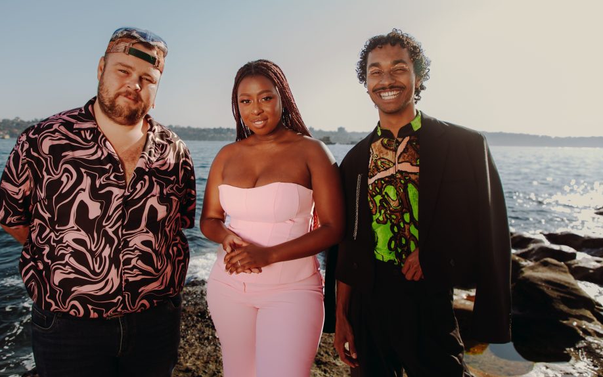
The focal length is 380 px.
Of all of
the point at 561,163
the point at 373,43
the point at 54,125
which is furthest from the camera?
the point at 561,163

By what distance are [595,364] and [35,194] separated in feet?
23.7

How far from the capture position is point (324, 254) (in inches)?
515

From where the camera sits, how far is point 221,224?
9.99 feet

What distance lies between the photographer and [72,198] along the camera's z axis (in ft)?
7.85

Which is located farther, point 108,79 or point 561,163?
point 561,163

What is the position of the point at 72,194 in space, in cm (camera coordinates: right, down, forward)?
(-147, 4, 240)

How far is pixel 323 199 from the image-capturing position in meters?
2.82

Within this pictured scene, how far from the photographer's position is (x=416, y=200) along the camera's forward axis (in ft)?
9.34

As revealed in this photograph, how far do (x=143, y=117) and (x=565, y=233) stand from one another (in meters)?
17.8

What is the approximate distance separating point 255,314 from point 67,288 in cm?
124

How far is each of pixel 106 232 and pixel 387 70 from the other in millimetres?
2315

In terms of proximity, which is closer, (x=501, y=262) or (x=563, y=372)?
(x=501, y=262)

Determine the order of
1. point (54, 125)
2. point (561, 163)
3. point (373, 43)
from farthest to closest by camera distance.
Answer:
point (561, 163) > point (373, 43) > point (54, 125)

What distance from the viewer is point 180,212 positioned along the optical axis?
316 cm

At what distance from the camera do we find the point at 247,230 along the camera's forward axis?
2.89m

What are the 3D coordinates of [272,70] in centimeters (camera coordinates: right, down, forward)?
(-23, -95, 303)

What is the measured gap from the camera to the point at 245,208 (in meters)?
2.88

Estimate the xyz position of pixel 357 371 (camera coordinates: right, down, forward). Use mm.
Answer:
(445, 1454, 3020)

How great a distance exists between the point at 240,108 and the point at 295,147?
1.75 feet

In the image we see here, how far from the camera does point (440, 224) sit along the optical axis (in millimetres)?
2695

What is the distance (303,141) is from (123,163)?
131cm
